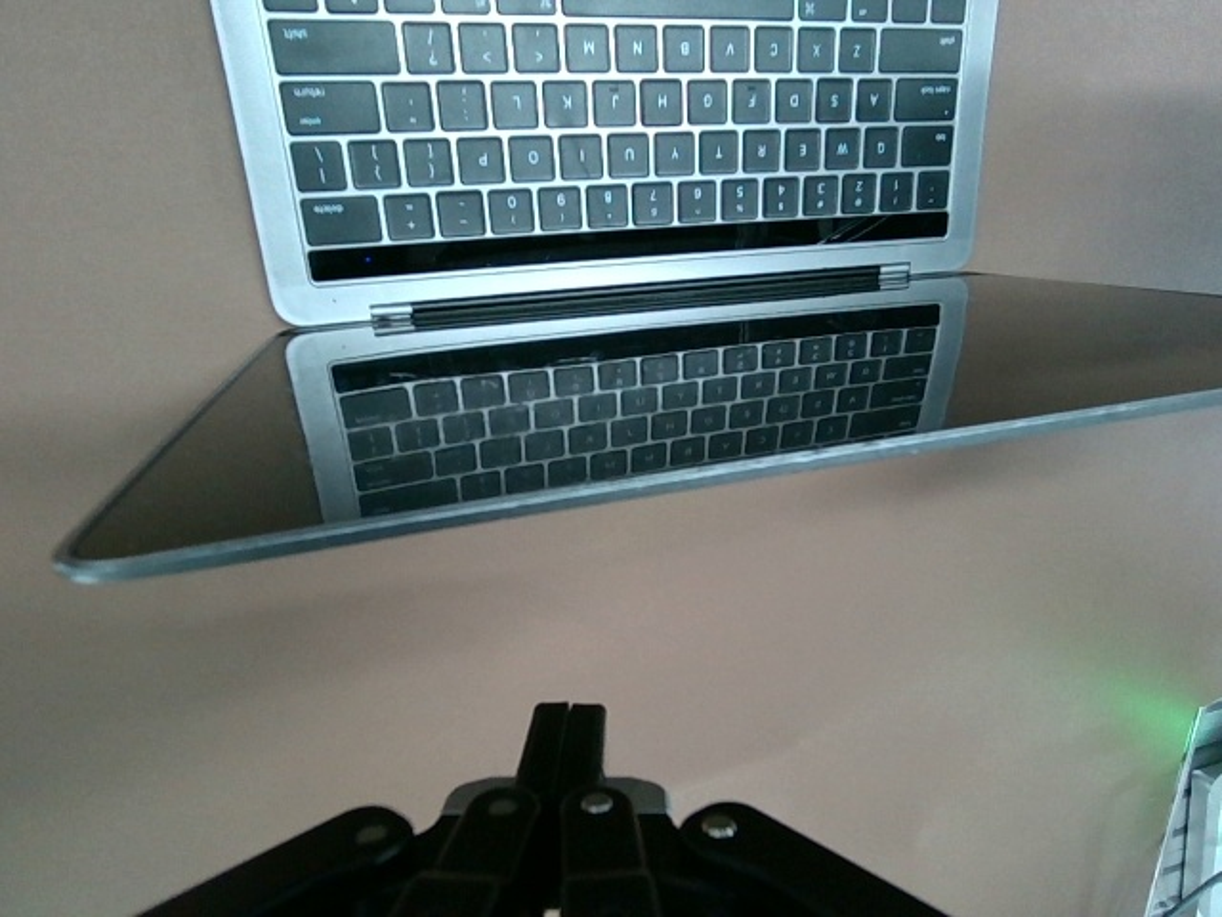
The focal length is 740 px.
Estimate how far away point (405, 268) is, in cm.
27.8
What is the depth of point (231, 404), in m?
0.216
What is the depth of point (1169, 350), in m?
0.233
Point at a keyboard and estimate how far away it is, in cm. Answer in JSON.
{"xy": [447, 428], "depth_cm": 19.9}
